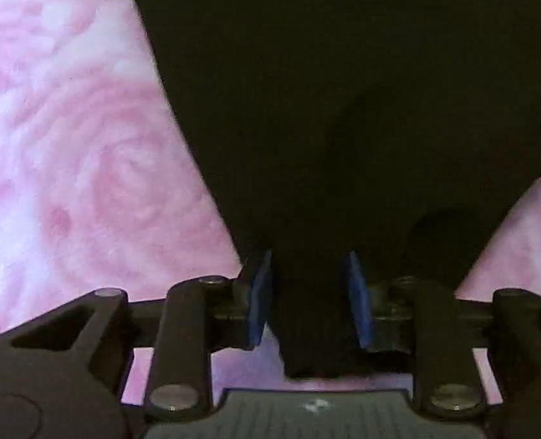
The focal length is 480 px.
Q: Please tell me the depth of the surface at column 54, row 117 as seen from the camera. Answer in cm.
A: Its depth is about 23.7 centimetres.
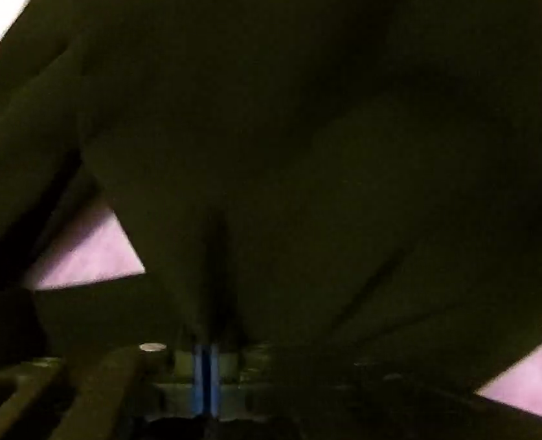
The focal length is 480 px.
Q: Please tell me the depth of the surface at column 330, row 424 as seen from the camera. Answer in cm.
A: Its depth is about 7.2 centimetres.
